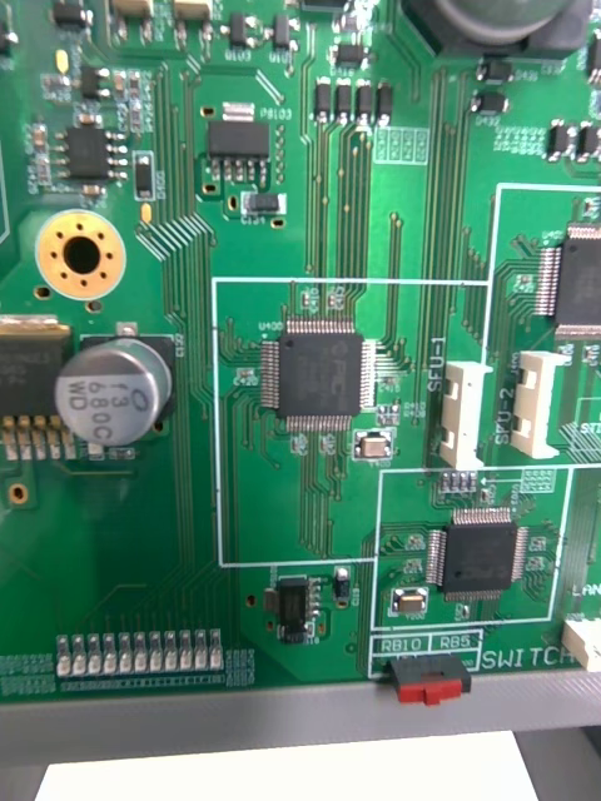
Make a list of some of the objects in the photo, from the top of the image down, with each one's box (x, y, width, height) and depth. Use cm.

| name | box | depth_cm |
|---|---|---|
| green circuit board | [0, 0, 601, 703] | 5.7 |
| gray plastic frame | [0, 671, 601, 96] | 6.7 |

